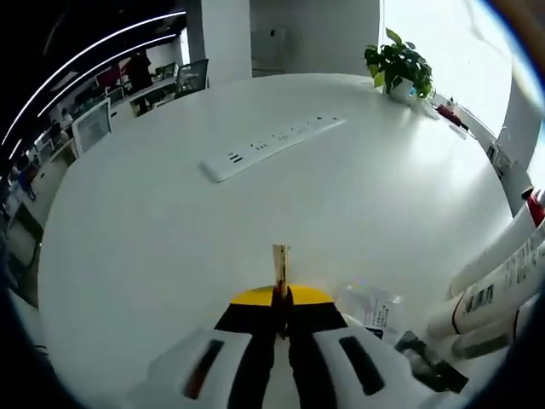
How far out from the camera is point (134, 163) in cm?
24.7

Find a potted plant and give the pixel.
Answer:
(400, 66)

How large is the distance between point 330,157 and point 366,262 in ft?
0.49

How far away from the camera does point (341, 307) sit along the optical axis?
110 millimetres

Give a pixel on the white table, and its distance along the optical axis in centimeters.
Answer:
(170, 239), 15.0 centimeters

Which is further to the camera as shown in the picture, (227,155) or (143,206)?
(227,155)

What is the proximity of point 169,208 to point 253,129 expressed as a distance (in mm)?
194

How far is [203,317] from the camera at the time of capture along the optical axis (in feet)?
0.35

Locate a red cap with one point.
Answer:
(535, 206)

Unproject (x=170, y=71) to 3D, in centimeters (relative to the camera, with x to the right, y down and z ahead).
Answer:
(-192.6, -245.0, 217.9)

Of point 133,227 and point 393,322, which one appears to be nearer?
point 393,322

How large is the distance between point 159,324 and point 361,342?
0.14 meters

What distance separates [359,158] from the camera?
0.761 feet

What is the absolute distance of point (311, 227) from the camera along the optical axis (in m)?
0.16

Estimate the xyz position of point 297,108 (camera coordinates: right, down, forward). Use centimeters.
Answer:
(5.0, -21.8, 36.5)

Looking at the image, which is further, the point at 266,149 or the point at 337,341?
the point at 266,149

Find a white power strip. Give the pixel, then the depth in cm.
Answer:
[272,145], 25.1 cm

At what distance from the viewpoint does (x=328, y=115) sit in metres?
0.34

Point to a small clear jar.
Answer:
[371, 307]

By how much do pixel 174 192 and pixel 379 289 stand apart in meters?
0.23

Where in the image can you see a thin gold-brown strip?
[279, 264]

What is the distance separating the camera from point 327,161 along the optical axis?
225mm

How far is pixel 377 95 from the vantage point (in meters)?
0.59
